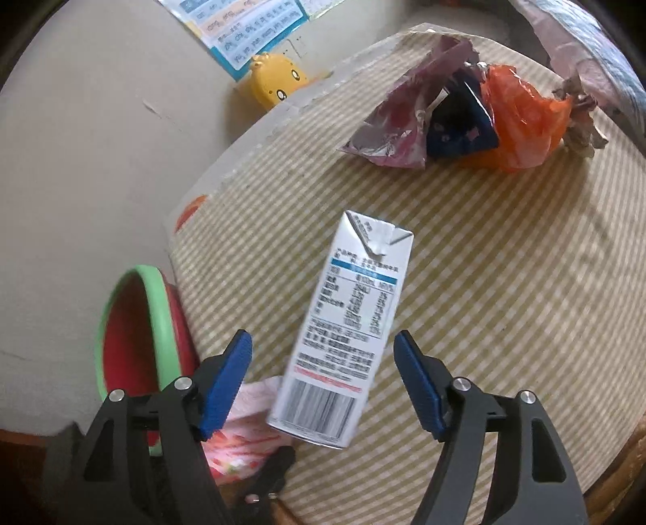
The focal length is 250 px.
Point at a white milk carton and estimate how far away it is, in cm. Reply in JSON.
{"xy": [343, 327], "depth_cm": 10.4}
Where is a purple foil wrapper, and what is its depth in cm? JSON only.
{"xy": [396, 129], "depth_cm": 16.9}
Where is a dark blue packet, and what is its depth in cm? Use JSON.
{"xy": [460, 124], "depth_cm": 13.8}
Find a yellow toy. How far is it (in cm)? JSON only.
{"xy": [279, 84], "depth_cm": 47.6}
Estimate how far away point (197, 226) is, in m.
0.249
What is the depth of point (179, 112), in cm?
38.4
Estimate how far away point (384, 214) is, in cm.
17.3
